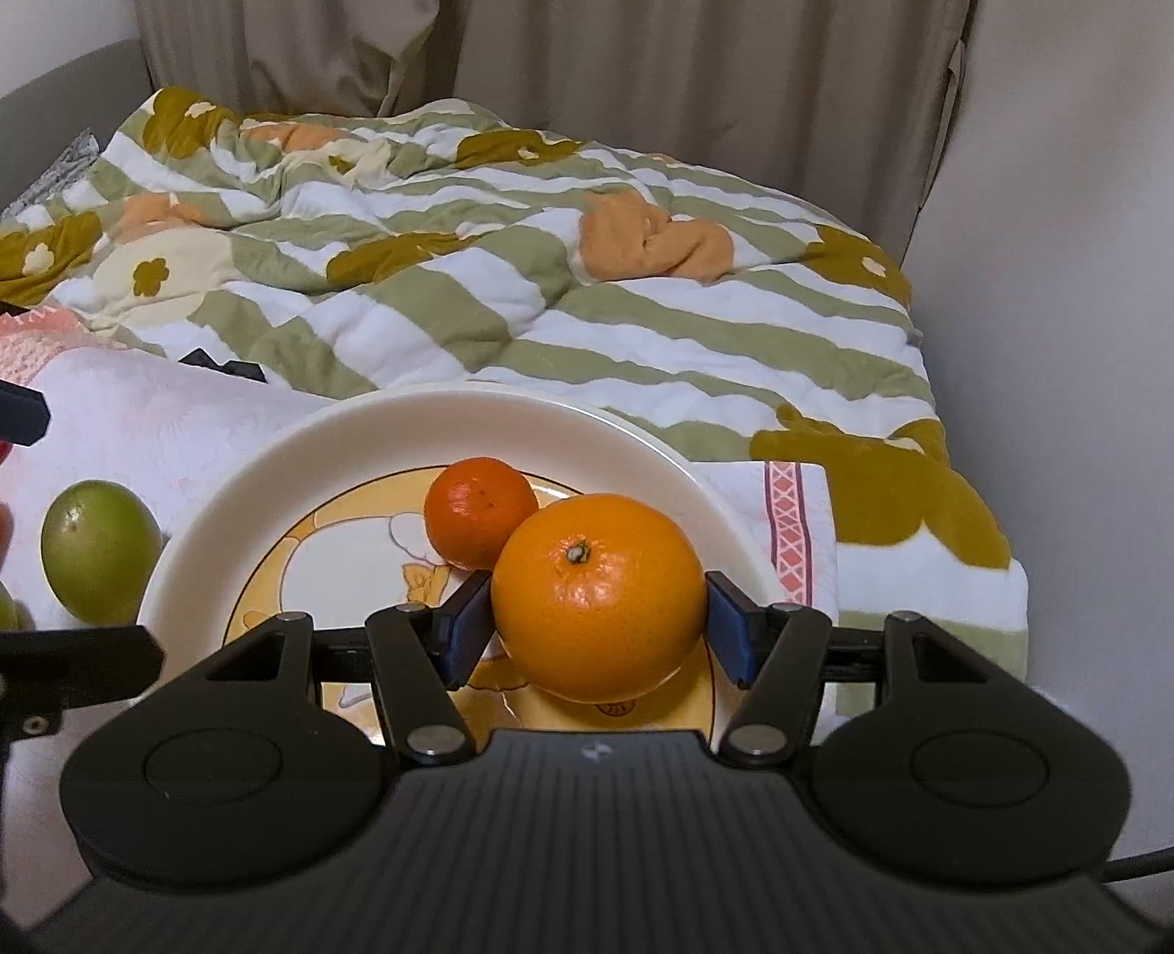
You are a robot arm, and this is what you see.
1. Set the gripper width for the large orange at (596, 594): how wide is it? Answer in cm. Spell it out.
five centimetres
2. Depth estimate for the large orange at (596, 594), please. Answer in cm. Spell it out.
eleven centimetres
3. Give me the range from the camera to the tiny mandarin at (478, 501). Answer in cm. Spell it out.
seventeen centimetres
